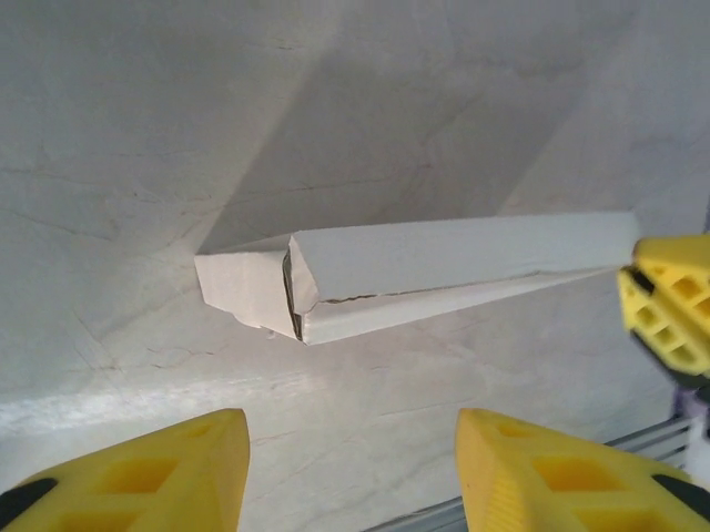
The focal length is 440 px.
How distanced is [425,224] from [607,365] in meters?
0.443

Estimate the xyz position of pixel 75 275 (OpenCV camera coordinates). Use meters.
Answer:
(-0.134, 0.004, 0.212)

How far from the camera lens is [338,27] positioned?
0.263 meters

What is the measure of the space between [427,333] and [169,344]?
0.616 feet

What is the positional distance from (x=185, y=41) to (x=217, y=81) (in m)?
0.024

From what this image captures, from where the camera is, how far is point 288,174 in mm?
261

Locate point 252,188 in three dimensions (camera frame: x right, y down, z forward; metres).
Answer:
(-0.055, -0.045, 0.251)

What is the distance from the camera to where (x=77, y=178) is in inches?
8.11

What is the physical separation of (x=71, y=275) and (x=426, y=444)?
0.283 meters

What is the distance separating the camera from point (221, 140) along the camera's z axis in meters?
0.237

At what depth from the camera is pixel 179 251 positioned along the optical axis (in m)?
0.235

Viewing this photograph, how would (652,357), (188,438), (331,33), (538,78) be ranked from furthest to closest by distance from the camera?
1. (538,78)
2. (331,33)
3. (652,357)
4. (188,438)

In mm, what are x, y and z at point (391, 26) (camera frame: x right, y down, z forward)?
(28, -157, 281)

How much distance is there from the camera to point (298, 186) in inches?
10.43

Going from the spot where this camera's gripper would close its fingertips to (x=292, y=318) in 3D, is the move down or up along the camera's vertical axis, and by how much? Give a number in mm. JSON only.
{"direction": "up", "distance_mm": 19}

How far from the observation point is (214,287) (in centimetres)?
22.0

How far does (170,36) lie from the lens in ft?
0.712

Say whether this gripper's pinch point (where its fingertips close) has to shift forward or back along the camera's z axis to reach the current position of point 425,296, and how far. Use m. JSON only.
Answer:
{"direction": "forward", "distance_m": 0.054}

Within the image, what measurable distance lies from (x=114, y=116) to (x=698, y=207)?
0.649m

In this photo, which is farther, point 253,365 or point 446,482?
point 446,482

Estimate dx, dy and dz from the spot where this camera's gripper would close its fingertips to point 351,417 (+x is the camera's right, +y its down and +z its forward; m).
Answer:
(0.001, 0.072, 0.218)

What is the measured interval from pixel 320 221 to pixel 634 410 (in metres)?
0.501

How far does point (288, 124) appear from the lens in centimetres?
25.6

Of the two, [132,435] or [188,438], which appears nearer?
[188,438]

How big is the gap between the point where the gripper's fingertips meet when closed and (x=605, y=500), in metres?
0.048

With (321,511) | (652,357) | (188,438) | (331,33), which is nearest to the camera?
(188,438)

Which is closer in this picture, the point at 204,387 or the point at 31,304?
the point at 31,304
